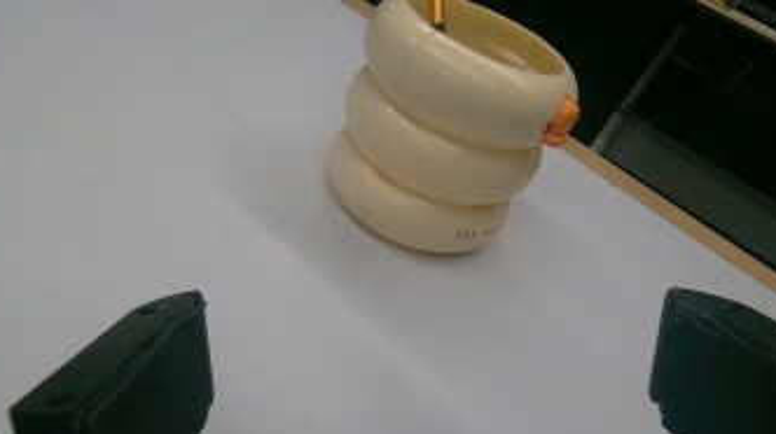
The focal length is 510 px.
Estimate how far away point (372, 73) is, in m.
0.223
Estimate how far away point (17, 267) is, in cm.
18.0
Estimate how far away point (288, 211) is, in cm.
25.3
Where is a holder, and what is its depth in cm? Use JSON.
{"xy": [449, 129], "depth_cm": 21.3}
